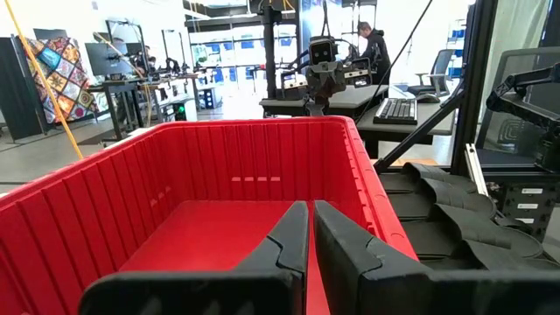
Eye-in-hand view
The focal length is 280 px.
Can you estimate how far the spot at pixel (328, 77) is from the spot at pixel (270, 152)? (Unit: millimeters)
Around 193 mm, point to point.

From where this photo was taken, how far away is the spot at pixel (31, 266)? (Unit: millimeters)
Approximately 336 mm.

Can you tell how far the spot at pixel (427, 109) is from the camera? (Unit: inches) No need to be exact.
The spot at pixel (427, 109) sits about 48 in away.

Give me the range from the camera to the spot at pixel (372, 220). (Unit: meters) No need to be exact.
That's 0.23 m.

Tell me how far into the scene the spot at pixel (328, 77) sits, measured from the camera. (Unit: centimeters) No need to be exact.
Roughly 57 cm from the viewpoint.

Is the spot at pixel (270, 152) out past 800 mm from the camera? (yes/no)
no

